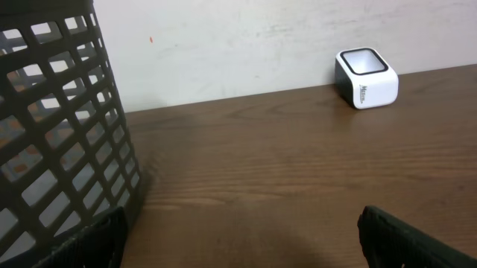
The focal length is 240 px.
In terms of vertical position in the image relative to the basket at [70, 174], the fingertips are further down.
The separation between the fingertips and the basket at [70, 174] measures 0.17 m.
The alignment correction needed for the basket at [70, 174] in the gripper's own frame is 0.14 m left and 0.04 m down.
